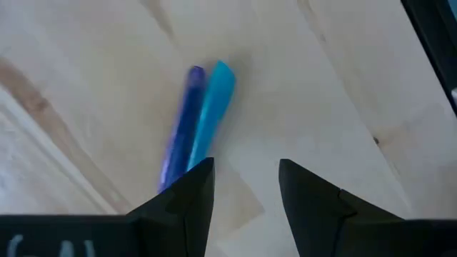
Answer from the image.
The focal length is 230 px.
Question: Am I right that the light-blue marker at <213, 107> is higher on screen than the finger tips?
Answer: yes

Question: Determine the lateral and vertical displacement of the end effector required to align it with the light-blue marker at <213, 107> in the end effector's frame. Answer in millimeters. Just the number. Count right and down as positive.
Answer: -21, -20

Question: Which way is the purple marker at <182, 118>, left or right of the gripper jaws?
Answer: left

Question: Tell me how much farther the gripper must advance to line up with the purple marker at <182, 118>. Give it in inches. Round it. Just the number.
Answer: 2

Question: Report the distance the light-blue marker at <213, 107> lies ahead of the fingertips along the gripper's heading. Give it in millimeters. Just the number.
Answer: 44

